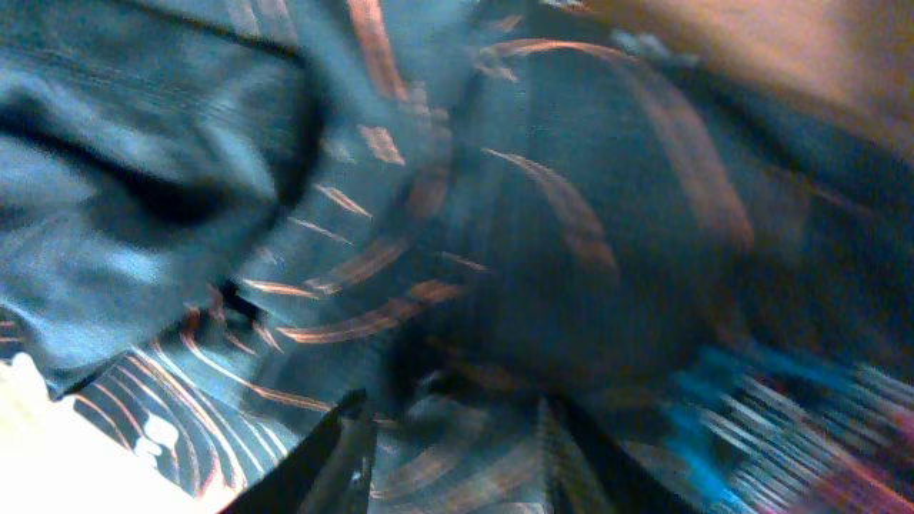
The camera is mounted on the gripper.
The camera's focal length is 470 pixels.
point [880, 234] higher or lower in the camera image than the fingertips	Higher
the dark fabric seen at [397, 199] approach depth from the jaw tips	25 mm
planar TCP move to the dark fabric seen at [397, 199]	Left: 12 mm, up: 40 mm
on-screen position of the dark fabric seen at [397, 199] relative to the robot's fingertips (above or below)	Above
